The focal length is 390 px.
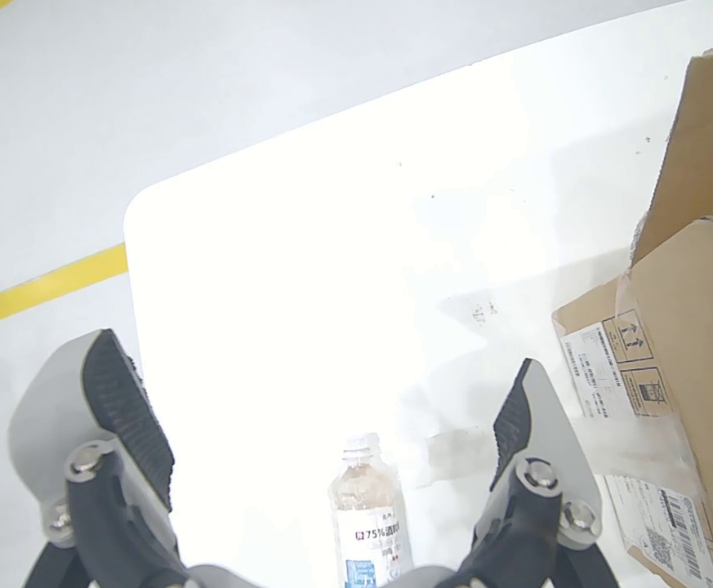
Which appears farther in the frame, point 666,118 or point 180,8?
point 180,8

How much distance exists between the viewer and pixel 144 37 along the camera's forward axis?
4.499 ft

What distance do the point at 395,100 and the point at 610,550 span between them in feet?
1.720

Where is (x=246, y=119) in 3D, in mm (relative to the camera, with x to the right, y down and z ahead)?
(-340, -536, 1235)

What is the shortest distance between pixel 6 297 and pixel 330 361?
1.450 metres

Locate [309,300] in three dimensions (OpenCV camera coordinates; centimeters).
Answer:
(-5.4, 0.7, 44.8)

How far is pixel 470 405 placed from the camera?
397 mm

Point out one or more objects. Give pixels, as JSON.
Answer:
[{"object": "clear bottle", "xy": [369, 512]}]

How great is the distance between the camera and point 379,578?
12.31 inches

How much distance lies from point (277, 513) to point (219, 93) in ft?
4.225

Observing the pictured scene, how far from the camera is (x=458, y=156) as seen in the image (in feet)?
1.507

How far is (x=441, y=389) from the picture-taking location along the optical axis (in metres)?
0.405

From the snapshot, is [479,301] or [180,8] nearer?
[479,301]

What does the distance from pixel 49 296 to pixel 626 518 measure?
1.560 metres

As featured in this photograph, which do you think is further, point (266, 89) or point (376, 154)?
point (266, 89)

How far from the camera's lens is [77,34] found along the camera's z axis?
4.703 feet

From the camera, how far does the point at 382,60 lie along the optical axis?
1.208 m

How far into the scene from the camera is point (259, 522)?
0.397m
